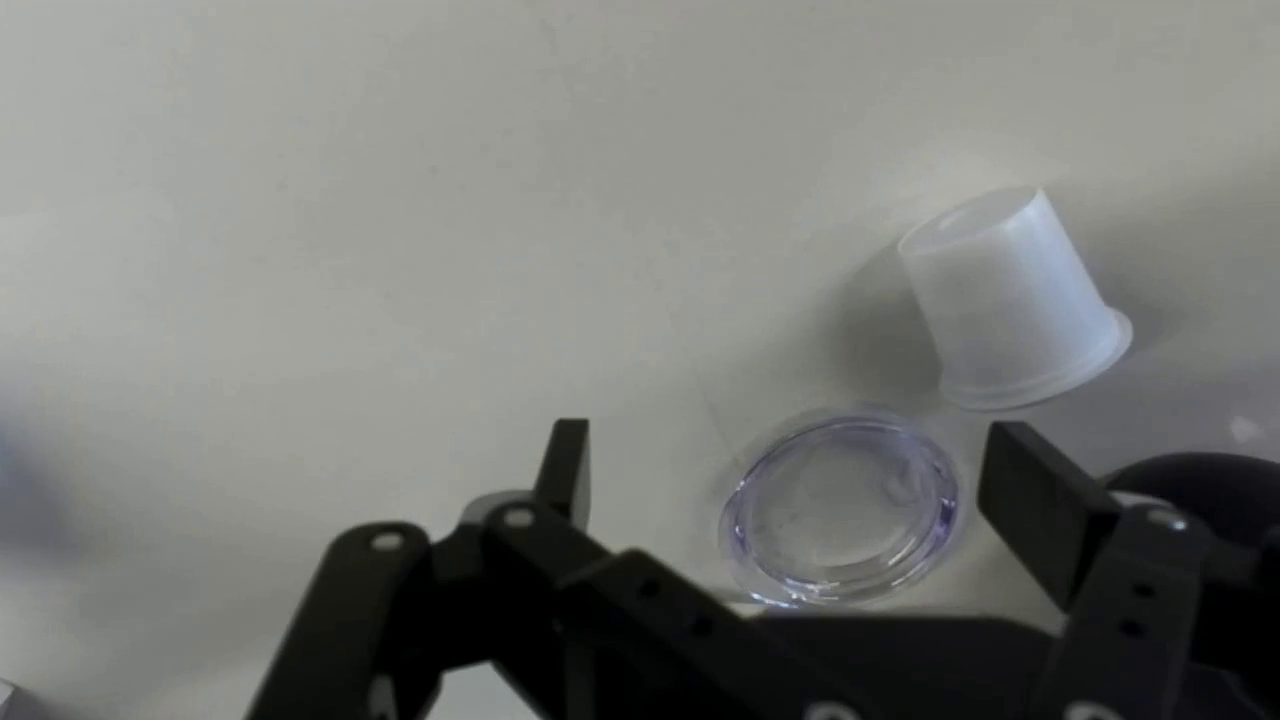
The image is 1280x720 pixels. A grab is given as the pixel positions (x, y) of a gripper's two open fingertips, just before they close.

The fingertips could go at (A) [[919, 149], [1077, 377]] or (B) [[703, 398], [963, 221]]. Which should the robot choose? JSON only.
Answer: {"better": "A", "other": "finger_hits_object"}

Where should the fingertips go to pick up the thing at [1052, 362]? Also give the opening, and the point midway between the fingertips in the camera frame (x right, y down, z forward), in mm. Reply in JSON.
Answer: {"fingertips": [[873, 336], [1094, 199]], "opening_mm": 65, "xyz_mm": [92, -25, 201]}

